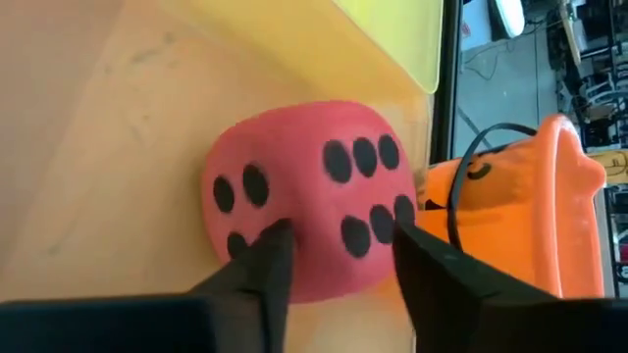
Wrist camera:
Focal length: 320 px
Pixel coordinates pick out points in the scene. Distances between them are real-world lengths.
Euclidean distance the point at 181,246 to the point at 578,161: 259 millimeters
the point at 337,261 to the point at 186,90 straight line: 118 millimeters
how much farther the point at 578,161 is than the point at 181,246: 64 millimeters
range the point at 14,177 to the point at 338,21: 150 millimeters
depth reading for the point at 186,90: 163 millimeters
